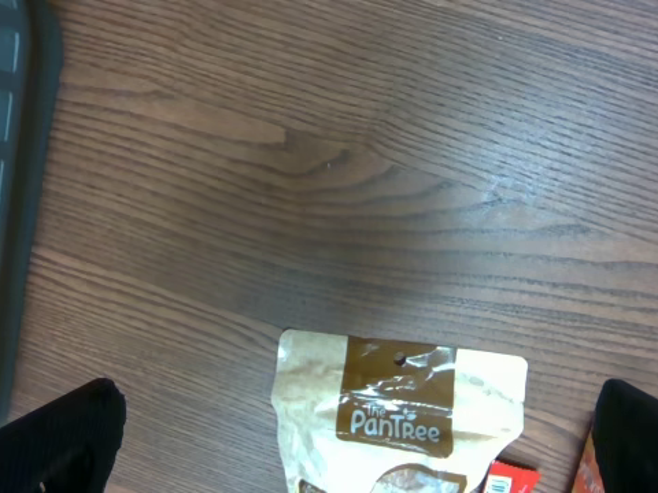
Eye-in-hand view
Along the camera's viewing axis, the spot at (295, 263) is 0.28 m out.
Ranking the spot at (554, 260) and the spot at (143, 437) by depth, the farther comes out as the spot at (143, 437).
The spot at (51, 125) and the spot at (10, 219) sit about 0.06 m from each other.
